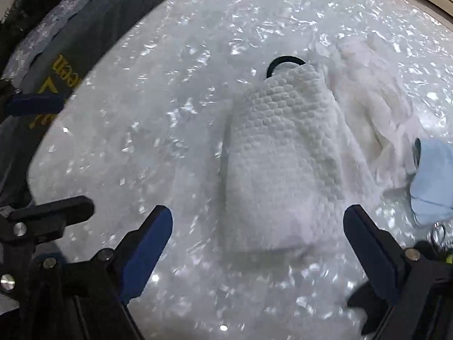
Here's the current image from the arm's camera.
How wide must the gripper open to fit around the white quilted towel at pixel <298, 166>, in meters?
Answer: ~0.091 meters.
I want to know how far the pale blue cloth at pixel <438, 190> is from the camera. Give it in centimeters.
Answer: ~14.7 centimeters.
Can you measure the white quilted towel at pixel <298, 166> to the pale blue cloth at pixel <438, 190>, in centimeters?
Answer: ~13.7 centimeters.
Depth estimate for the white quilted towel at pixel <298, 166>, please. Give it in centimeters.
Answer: ~13.7 centimeters.
